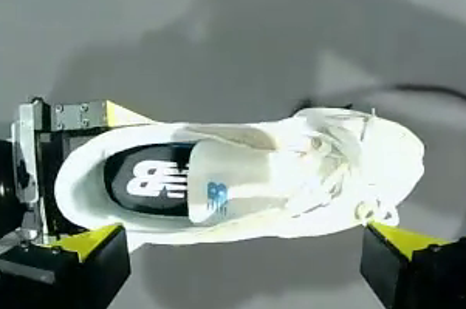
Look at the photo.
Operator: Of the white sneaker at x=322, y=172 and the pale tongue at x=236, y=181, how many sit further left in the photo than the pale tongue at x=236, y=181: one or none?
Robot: None
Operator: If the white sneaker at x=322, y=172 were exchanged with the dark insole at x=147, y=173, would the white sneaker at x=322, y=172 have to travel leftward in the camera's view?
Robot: Yes
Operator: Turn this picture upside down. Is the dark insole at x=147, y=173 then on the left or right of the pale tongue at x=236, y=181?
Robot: Right
